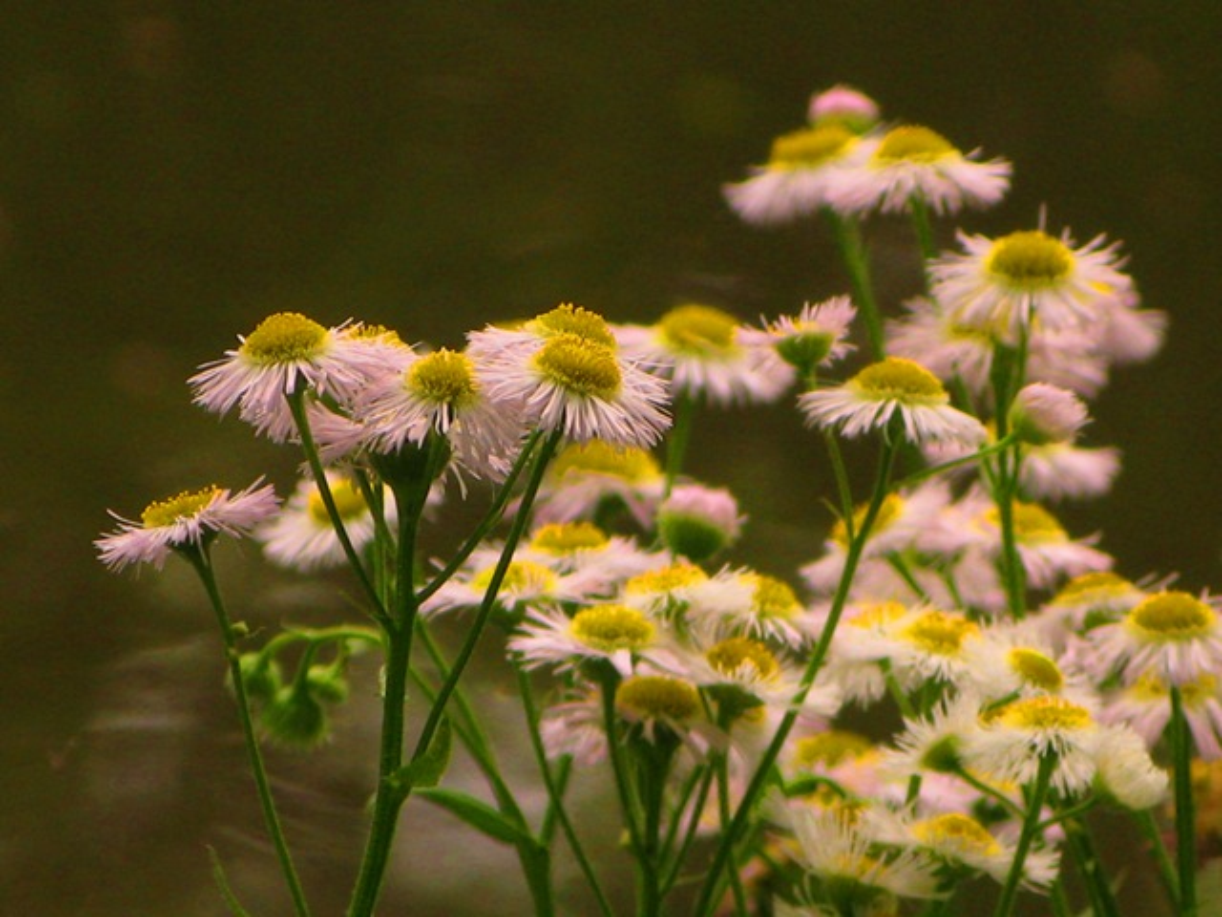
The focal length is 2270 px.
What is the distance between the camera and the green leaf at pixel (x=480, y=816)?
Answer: 18.5 centimetres
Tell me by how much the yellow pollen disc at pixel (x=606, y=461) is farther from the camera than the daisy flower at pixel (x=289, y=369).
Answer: 6.3 centimetres
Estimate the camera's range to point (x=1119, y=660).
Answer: 21.4 centimetres
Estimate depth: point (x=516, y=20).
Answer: 30.0 centimetres
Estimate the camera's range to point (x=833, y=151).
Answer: 25.0 centimetres
